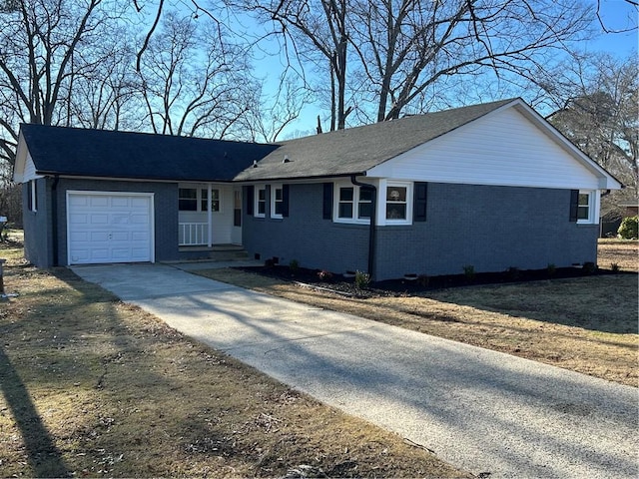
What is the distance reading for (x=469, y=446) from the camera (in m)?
3.74

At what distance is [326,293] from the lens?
11141mm

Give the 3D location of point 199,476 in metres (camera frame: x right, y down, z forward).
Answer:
(-0.77, 1.52, 3.25)

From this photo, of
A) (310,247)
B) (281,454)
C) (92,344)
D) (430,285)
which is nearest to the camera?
(281,454)

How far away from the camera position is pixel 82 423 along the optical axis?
13.2ft

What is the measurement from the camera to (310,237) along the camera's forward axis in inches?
575

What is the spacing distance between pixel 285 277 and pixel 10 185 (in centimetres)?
3712

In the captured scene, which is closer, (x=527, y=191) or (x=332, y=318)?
(x=332, y=318)

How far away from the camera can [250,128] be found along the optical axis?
4028 centimetres

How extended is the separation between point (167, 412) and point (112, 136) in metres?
15.6

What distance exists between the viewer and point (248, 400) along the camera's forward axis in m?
4.61

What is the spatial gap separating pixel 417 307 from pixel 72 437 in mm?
6838

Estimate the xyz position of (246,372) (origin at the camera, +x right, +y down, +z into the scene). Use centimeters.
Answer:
(-79, 143, 543)

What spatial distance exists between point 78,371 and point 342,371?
2.82 meters

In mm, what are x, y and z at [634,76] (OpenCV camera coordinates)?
(18092, -9376, 29062)

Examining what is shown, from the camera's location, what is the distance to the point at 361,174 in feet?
37.7

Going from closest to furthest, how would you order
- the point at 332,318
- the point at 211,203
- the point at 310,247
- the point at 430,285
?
the point at 332,318 < the point at 430,285 < the point at 310,247 < the point at 211,203

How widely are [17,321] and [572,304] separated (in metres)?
10.0

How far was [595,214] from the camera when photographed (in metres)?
16.8

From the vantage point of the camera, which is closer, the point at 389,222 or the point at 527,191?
the point at 389,222

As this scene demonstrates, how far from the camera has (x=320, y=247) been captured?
14.1m

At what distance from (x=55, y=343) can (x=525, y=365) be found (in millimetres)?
5809

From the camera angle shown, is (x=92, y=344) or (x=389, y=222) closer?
(x=92, y=344)
